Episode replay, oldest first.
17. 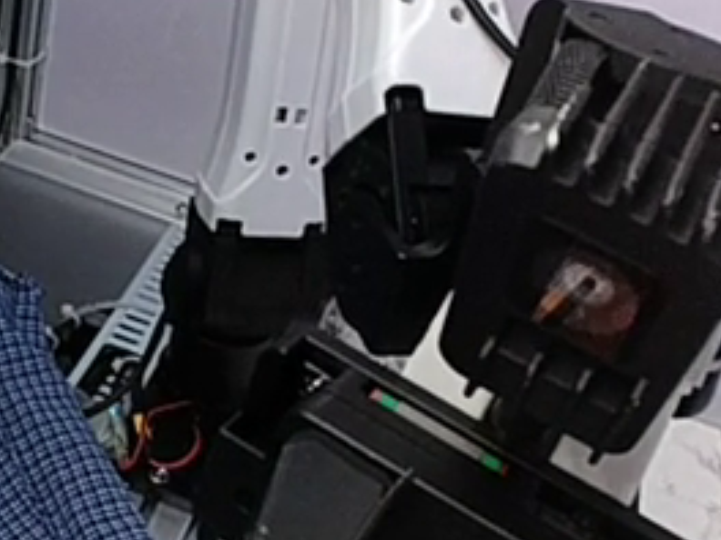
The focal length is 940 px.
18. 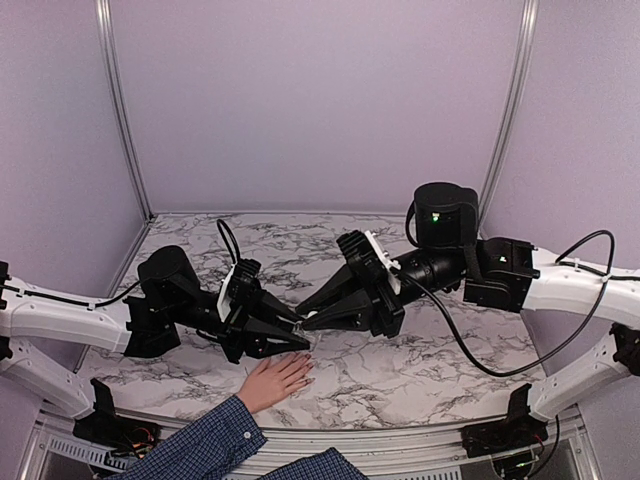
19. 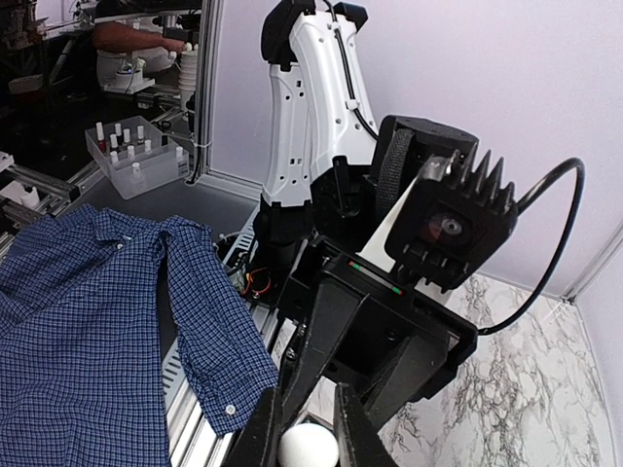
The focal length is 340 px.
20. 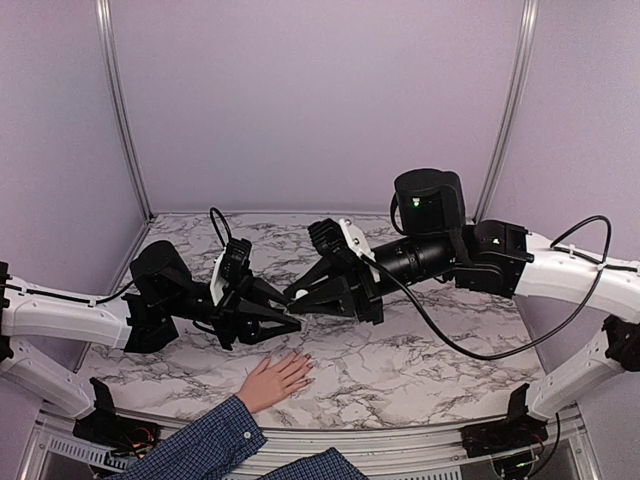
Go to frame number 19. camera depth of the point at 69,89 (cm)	252.2
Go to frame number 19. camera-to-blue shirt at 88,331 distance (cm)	38.6
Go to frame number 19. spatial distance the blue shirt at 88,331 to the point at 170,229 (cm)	20.0
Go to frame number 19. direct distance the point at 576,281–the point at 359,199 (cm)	82.8
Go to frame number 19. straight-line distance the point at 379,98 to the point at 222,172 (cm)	39.6
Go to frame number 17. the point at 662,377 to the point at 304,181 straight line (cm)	36.4
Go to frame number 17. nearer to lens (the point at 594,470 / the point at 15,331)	point at 594,470
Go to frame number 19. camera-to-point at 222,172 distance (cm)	77.0
